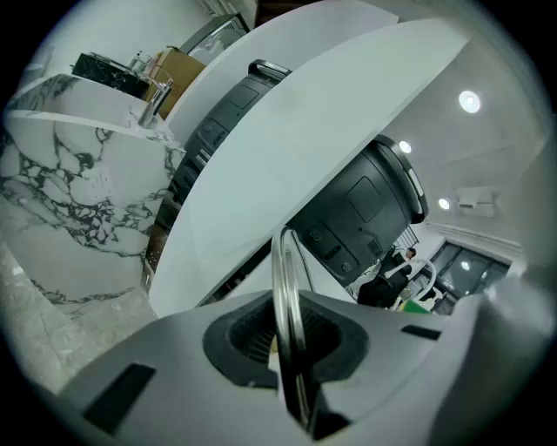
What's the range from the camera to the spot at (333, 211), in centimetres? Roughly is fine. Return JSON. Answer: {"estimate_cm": 49}
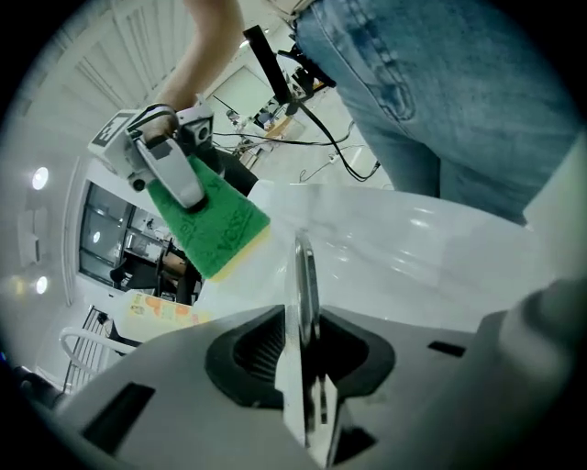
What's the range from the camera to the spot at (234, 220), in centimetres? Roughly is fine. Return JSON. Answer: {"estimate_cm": 10}
